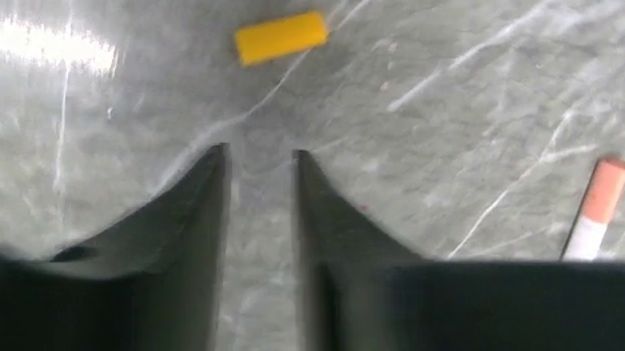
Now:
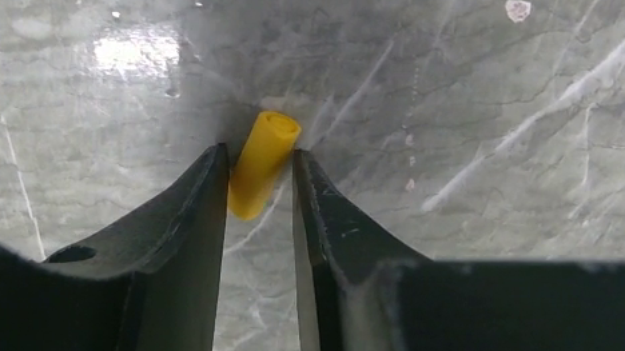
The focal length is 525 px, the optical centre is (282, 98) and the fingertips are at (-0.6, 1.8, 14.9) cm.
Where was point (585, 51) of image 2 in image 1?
[518, 2]
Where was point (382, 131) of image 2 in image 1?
[375, 35]
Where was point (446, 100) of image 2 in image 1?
[425, 20]
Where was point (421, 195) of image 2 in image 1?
[390, 97]
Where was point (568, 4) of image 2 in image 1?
out of view
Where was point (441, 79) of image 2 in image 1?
[425, 2]
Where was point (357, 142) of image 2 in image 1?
[355, 41]
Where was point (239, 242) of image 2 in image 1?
[242, 115]
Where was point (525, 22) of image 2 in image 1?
out of view
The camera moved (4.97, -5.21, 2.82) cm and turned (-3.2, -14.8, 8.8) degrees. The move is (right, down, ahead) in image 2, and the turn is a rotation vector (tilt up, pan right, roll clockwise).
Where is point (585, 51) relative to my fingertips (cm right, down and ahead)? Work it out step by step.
Match in image 1: (518, 2)
Lens distortion: small
Without the rotation = (518, 2) rotated by (3.2, 14.8, -8.8) degrees = (687, -101)
Parallax in y = -101 − 51 = -152 px
Pixels from centre = -101 − 98 = -199 px
Depth = (focal length × move down − pixels from centre × move ahead) / parallax = (525 × (-5.21) − (-199) × 2.82) / (-152) = (-2735.25 − (-561.18)) / (-152) = -2174.07 / (-152) = 14.3 cm
Right of the camera = (x − centre x) × depth / focal length = (585 − 282) × 14.3 / 525 = 8.3 cm
Down from the camera = (y − centre y) × depth / focal length = (51 − 98) × 14.3 / 525 = -1.3 cm
From the fingertips = (right, down, depth) − fingertips = (8.3, -1.3, 14.3) − (-0.6, 1.8, 14.9) = (8.9, -3.1, -0.6) cm
Between the fingers? no
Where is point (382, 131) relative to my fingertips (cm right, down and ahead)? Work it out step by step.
Match in image 1: (375, 35)
Lens distortion: small
Without the rotation = (375, 35) rotated by (3.2, 14.8, -8.8) degrees = (512, -27)
Parallax in y = -27 − 131 = -158 px
Pixels from centre = -27 − 98 = -125 px
Depth = (focal length × move down − pixels from centre × move ahead) / parallax = (525 × (-5.21) − (-125) × 2.82) / (-158) = (-2735.25 − (-352.5)) / (-158) = -2382.75 / (-158) = 15.1 cm
Right of the camera = (x − centre x) × depth / focal length = (382 − 282) × 15.1 / 525 = 2.9 cm
Down from the camera = (y − centre y) × depth / focal length = (131 − 98) × 15.1 / 525 = 0.9 cm
From the fingertips = (right, down, depth) − fingertips = (2.9, 0.9, 15.1) − (-0.6, 1.8, 14.9) = (3.5, -0.9, 0.2) cm
Between the fingers? maybe
